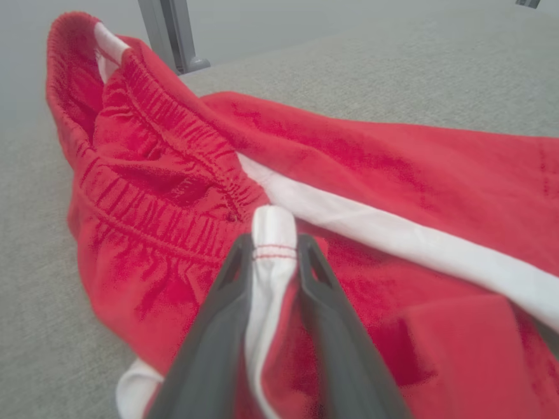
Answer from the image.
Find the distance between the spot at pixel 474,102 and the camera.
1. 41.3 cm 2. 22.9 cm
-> 2.
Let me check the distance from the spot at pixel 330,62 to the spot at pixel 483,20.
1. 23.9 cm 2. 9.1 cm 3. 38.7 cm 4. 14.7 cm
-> 1.
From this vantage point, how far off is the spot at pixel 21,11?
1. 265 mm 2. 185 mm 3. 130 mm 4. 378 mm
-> 4.
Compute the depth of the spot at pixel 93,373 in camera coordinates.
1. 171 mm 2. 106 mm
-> 2.
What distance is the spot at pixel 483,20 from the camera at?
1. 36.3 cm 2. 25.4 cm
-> 1.
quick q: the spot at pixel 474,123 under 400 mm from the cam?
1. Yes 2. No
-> 1.
